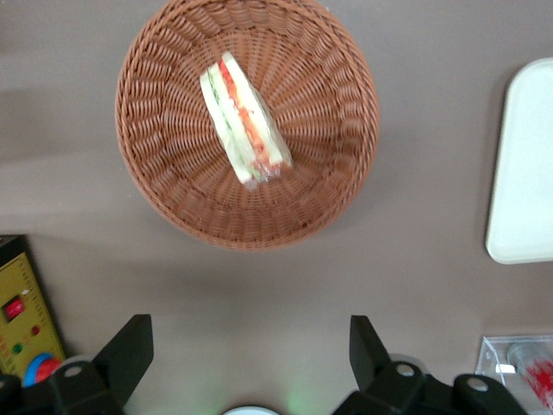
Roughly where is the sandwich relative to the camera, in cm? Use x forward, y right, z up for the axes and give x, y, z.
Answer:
(32.9, -3.2, 8.6)
